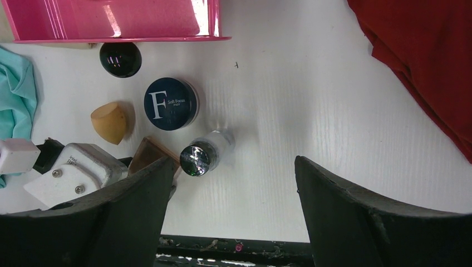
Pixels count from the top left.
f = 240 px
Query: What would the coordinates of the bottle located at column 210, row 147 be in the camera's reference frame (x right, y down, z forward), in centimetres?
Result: -2.3, 1.2, 22.5
